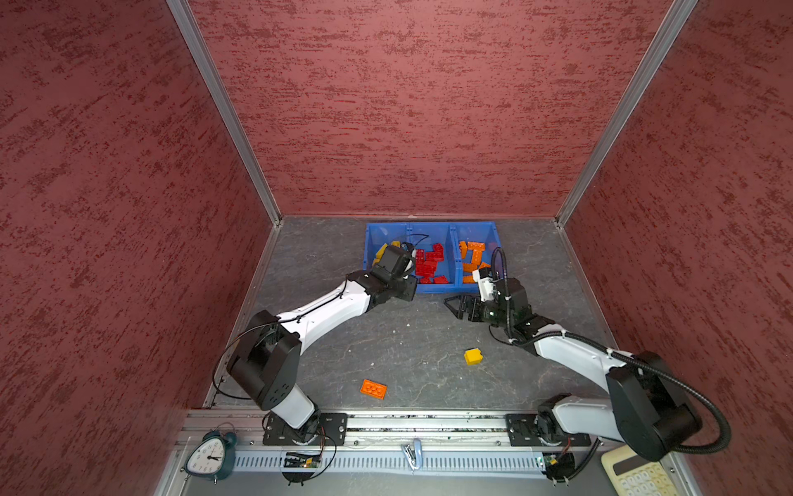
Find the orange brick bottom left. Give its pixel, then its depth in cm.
(377, 390), 81.0 cm
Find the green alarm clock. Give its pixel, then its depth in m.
(217, 448), 0.700 m
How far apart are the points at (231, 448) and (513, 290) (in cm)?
77.3
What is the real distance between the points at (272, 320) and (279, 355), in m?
0.058
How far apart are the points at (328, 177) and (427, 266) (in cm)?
49.5
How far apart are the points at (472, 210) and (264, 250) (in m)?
0.865
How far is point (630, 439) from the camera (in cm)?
45.6
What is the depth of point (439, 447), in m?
0.739
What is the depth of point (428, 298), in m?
1.008
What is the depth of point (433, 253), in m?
1.095
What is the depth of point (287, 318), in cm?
48.3
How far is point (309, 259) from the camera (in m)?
1.111
